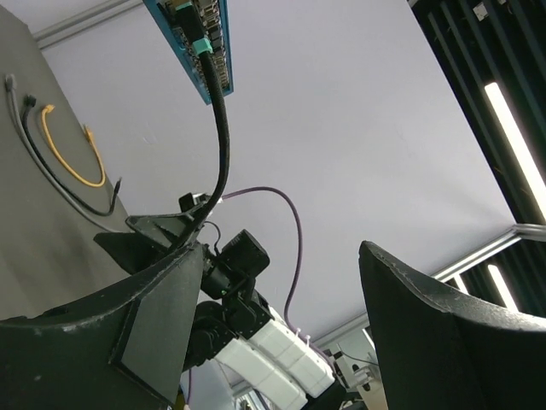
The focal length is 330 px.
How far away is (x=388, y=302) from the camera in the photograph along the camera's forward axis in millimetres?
106

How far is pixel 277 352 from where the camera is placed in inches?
22.10

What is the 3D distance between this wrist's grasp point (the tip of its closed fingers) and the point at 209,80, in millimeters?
94

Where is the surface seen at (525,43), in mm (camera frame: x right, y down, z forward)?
(1587, -1030, 2106)

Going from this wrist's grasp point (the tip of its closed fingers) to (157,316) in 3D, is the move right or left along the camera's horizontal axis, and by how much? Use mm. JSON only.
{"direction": "left", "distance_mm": 36}

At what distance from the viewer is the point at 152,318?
0.092m

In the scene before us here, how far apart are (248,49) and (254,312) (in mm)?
674

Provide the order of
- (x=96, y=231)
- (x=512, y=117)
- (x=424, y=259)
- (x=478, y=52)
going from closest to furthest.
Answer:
1. (x=96, y=231)
2. (x=424, y=259)
3. (x=512, y=117)
4. (x=478, y=52)

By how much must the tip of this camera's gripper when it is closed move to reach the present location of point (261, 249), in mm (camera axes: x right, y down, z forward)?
(-26, 50, 370)

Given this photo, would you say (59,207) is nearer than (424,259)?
Yes

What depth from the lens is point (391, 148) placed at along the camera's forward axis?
2.990 ft

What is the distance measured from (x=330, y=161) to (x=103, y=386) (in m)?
0.865

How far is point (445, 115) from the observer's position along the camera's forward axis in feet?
3.022

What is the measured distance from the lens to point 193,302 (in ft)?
0.433

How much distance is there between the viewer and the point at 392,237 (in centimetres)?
92.2

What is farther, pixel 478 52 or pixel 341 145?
pixel 478 52

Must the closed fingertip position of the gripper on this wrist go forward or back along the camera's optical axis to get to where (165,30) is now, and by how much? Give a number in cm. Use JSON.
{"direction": "forward", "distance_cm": 4.1}

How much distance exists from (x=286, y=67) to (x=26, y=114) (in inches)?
23.34

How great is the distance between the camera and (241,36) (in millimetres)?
872

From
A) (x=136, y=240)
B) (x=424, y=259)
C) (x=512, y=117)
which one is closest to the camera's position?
(x=136, y=240)

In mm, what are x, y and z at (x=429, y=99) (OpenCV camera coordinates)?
(422, -293, 917)

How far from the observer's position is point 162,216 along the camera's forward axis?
1.493 ft

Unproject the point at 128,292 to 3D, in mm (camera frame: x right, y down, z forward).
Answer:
(-39, 23, 88)

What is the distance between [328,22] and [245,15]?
0.224 meters

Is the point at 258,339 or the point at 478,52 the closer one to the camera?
the point at 258,339

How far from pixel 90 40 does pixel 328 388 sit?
3.212ft

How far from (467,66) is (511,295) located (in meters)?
1.899
